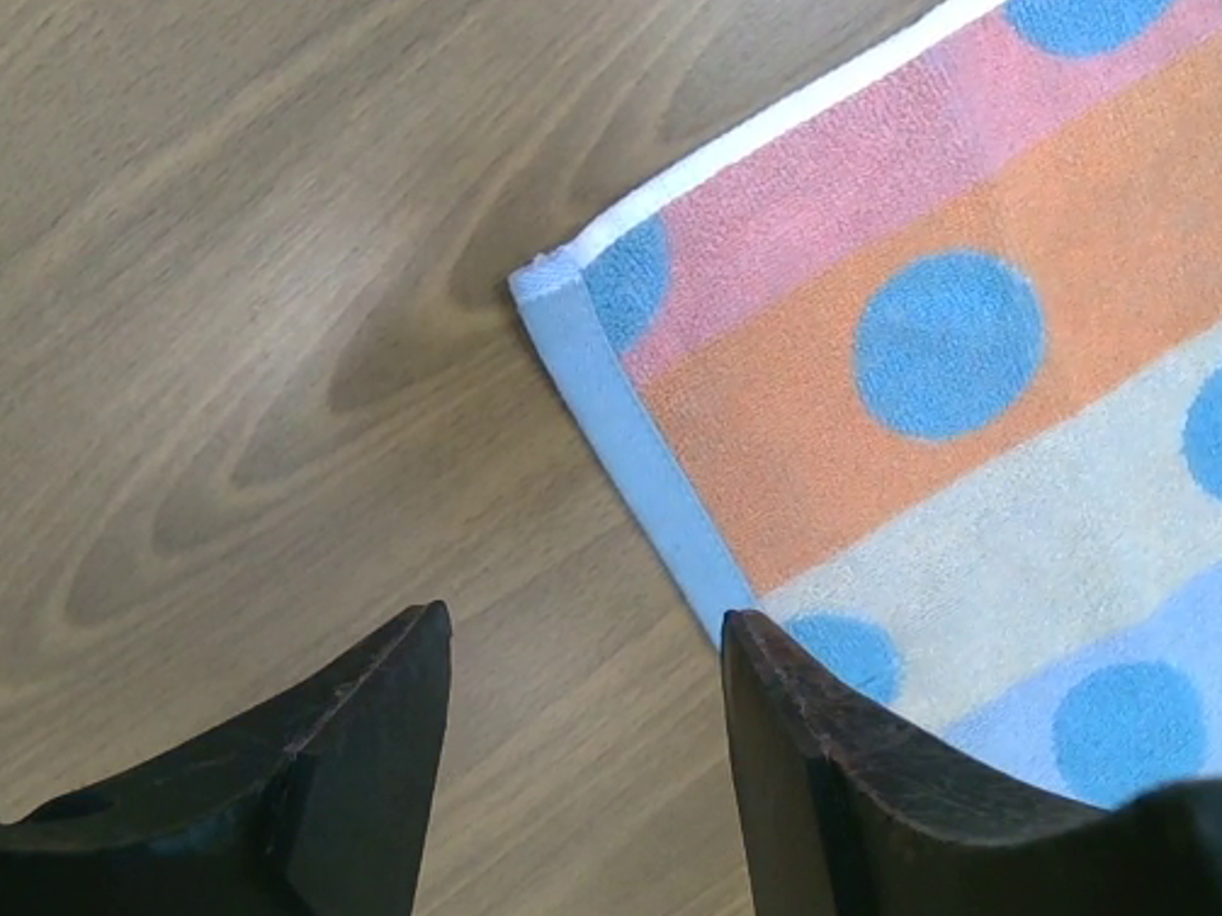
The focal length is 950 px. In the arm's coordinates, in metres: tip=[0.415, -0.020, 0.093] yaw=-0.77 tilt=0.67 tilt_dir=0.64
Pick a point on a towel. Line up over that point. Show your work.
Towel: pixel (980, 372)
Going straight down, the gripper lands at: (558, 518)
Offset right in the image: about 0.102 m
Offset up in the image: about 0.032 m
Image right, in the arm's axes = (cos(yaw), sin(yaw)) = (cos(-0.77), sin(-0.77)) = (0.718, -0.696)
Image up, in the arm's axes = (-sin(yaw), cos(yaw)) = (0.696, 0.718)
Move = offset right * image right + offset up * image up = 0.102 * (0.718, -0.696) + 0.032 * (0.696, 0.718) = (0.096, -0.048) m
New position = tip + move = (0.415, -0.020) + (0.096, -0.048) = (0.511, -0.068) m
Length of the move = sqrt(0.096^2 + (-0.048)^2) = 0.107 m
Lined up already (within 0.02 m)? 0.107 >= 0.02, so no
